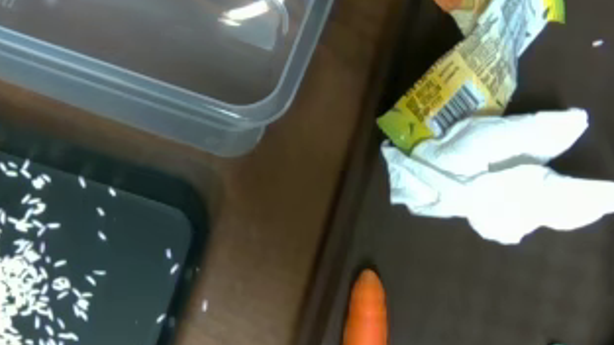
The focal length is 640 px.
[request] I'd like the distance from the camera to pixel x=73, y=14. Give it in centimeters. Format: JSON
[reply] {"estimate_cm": 37.1}
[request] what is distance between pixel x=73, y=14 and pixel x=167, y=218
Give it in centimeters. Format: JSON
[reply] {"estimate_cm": 13.8}
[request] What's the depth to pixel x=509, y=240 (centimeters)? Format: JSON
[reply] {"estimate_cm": 36.6}
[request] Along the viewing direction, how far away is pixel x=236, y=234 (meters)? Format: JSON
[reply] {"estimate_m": 0.354}
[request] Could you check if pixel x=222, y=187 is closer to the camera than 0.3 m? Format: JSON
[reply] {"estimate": false}
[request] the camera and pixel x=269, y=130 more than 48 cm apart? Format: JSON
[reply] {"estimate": false}
